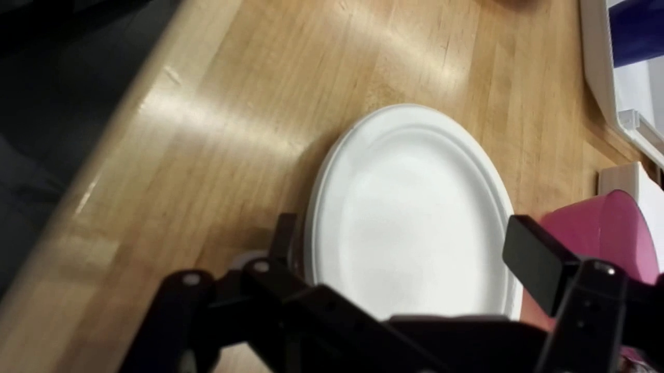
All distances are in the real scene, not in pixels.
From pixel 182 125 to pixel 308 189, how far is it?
6.0cm

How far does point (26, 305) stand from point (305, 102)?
0.422 ft

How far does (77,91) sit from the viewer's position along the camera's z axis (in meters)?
0.99

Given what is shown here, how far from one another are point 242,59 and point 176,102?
37 mm

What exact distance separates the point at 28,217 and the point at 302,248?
1.02m

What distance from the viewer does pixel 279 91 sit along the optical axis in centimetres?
17.4

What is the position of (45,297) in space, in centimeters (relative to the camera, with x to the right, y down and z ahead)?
(-8.6, 3.3, 11.4)

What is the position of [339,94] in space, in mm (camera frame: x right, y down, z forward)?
(4, -47, 195)

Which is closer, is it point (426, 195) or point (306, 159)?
point (306, 159)

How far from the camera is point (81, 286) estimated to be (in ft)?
0.39

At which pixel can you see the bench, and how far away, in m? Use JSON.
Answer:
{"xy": [259, 129], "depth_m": 0.165}

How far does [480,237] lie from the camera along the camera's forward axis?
228 mm

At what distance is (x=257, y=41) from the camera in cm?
17.1

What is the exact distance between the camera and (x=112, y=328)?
12.3cm

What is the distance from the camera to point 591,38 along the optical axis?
1.326 feet

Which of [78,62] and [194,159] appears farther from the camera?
[78,62]

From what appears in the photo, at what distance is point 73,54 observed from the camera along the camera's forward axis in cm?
99.9

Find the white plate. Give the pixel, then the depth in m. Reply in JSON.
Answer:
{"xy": [420, 217], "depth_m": 0.208}

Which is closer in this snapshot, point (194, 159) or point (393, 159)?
point (194, 159)
